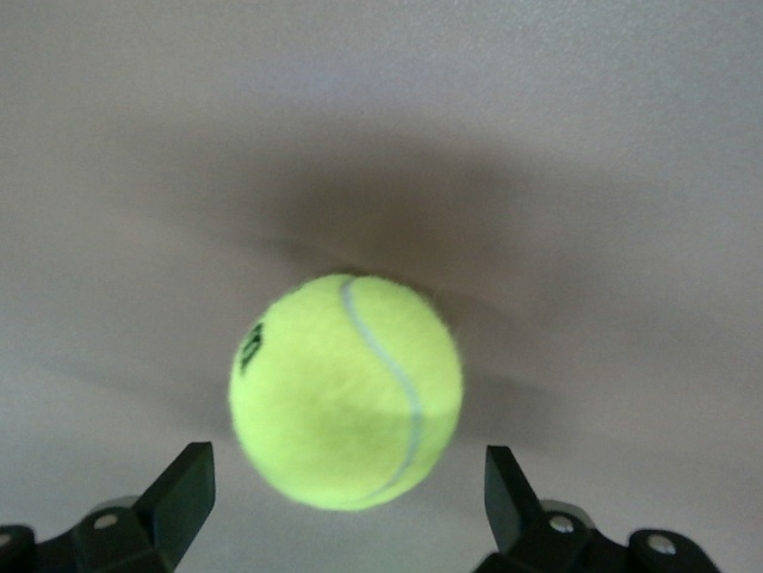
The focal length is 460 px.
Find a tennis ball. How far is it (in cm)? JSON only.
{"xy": [346, 394], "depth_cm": 11.7}
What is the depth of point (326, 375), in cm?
11.7
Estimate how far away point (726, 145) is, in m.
0.125
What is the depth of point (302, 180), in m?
0.144
